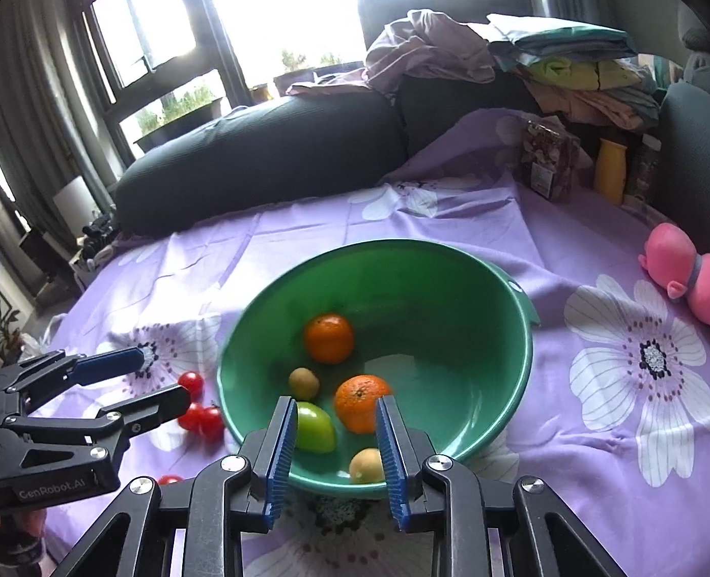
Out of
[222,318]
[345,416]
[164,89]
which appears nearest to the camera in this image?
[345,416]

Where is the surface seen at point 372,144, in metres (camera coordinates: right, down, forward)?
(0.035, -0.277, 0.560)

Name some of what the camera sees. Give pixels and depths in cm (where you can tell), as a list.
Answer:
- pale yellow round fruit (366, 466)
- dark grey sofa (264, 147): 57.7 cm
- round green plastic bowl (473, 330): 23.8 cm
- purple flowered tablecloth (595, 433): 17.0 cm
- small tan round fruit (304, 383): 23.8 cm
- pink plush toy (692, 280)

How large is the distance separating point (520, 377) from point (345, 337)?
150 millimetres

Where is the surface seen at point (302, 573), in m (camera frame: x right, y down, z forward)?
(-0.028, 0.162, 0.122)

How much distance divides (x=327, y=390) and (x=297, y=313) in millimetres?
73

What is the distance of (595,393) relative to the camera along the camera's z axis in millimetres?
196

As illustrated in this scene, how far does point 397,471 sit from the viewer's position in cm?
7.3

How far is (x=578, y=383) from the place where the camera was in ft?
0.682

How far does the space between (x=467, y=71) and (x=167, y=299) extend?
65.1cm

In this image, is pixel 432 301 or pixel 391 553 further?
pixel 432 301

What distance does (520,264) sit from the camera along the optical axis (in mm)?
292

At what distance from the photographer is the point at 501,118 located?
454 mm

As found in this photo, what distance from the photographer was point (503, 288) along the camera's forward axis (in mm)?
199

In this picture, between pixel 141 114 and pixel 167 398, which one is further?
pixel 141 114

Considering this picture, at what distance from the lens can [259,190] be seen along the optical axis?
608mm

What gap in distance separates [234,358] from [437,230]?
298 millimetres

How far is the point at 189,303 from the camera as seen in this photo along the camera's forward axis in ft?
1.215
